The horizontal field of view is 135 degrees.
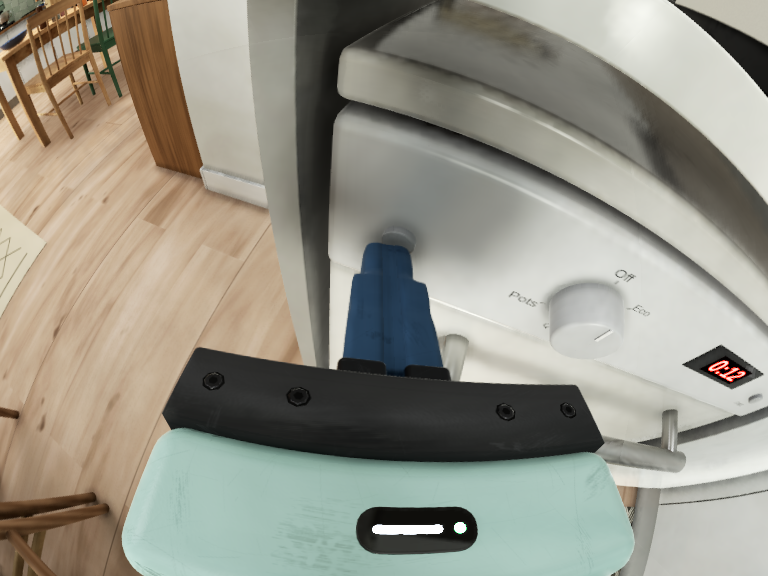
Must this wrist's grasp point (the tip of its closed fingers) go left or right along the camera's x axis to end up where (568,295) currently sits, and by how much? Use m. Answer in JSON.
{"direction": "right", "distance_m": 0.085}

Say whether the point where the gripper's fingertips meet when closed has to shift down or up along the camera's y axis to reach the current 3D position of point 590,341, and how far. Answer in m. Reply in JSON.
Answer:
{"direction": "down", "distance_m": 0.033}

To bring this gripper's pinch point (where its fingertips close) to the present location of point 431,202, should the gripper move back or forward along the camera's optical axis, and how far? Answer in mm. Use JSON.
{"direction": "back", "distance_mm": 27}

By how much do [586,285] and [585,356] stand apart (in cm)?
3.9

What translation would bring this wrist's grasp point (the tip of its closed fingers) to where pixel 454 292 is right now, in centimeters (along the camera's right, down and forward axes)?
(3.8, 1.1, 1.9)

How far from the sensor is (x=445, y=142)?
107mm

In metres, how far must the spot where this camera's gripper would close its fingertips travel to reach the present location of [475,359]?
0.132

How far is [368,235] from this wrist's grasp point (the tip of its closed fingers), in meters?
0.019

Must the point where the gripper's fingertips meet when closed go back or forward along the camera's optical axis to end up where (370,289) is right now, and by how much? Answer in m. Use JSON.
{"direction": "back", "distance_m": 0.042}

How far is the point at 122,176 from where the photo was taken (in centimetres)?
112.2

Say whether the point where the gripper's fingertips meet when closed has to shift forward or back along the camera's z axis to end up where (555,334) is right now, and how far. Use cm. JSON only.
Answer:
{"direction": "back", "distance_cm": 1.9}

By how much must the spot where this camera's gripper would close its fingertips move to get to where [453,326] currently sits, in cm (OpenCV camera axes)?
(4.6, 3.4, 5.9)

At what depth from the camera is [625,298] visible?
0.128 metres

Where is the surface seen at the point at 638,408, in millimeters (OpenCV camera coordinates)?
(243, 115, 231)

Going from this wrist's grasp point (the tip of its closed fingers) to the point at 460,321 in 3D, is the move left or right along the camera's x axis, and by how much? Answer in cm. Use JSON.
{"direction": "right", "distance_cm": 4.9}

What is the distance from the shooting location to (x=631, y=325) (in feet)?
0.464

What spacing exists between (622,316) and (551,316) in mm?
35

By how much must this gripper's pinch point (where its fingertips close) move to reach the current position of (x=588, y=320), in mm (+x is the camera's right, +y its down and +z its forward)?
(88, 22, -33)

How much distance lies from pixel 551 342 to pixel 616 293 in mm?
40

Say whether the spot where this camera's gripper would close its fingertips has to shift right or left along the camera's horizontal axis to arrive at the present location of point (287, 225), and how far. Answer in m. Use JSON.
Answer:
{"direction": "left", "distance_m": 0.046}
